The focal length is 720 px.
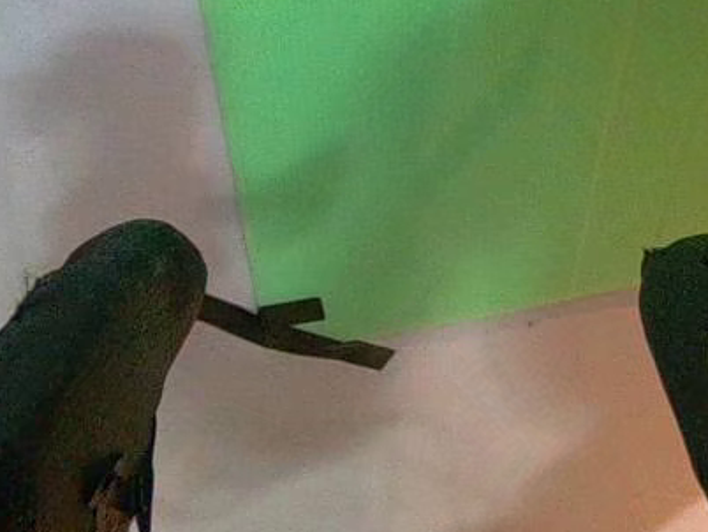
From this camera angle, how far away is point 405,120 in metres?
0.28

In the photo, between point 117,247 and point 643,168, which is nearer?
point 117,247

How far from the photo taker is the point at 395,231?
319 mm

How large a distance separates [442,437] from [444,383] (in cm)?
5.2

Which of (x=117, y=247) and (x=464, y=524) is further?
(x=464, y=524)

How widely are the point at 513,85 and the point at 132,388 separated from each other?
23.4 centimetres

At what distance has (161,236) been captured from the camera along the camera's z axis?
0.09 m

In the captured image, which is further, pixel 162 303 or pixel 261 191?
pixel 261 191

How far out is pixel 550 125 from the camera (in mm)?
297

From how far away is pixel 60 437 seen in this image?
65mm

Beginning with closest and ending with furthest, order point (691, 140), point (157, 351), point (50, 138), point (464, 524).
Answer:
point (157, 351), point (50, 138), point (691, 140), point (464, 524)

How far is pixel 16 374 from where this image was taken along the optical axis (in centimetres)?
6.6

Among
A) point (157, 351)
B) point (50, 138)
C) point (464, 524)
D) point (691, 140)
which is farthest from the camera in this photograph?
point (464, 524)

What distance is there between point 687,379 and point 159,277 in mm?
66

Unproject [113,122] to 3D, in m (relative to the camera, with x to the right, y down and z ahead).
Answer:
(-0.088, -0.052, 0.257)

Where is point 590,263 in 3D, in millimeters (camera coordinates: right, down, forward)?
(119, -2, 361)

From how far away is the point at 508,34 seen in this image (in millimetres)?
264

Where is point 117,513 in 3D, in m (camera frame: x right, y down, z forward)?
(-0.025, 0.026, 0.077)

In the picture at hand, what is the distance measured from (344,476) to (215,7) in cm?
30.4

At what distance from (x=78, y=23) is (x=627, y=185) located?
9.58 inches

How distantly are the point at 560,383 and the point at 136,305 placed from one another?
1.250 ft

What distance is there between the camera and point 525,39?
0.27 meters

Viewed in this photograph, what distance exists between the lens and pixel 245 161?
0.917 ft
